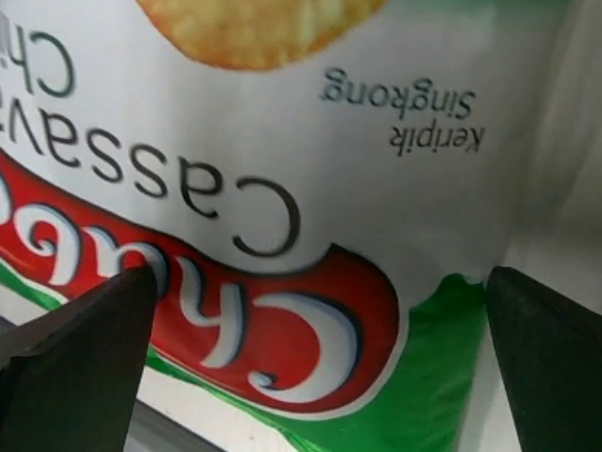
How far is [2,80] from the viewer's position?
0.445ft

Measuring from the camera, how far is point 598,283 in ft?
0.474

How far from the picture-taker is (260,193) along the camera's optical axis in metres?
0.123

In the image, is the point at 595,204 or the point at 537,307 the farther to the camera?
the point at 595,204

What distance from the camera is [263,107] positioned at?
115 mm

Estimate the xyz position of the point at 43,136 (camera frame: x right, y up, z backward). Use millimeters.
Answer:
(-58, 20, -137)

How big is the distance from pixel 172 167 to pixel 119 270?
3.3 centimetres

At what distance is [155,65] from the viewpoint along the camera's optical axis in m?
0.118

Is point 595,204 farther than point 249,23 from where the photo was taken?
Yes

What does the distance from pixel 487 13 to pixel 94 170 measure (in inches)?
3.48

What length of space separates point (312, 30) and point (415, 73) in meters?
0.020

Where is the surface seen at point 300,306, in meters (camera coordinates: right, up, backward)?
(0.000, -0.017, -0.131)

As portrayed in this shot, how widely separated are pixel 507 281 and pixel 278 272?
0.051 meters

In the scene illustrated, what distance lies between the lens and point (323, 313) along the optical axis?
0.130m

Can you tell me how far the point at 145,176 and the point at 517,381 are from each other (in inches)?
3.57

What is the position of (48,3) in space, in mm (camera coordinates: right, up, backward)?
(-51, 45, -122)

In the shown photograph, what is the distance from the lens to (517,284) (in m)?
0.129

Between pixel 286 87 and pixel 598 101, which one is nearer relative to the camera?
pixel 286 87

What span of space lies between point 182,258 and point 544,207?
3.50 inches

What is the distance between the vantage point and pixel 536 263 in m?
0.153

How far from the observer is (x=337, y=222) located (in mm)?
120
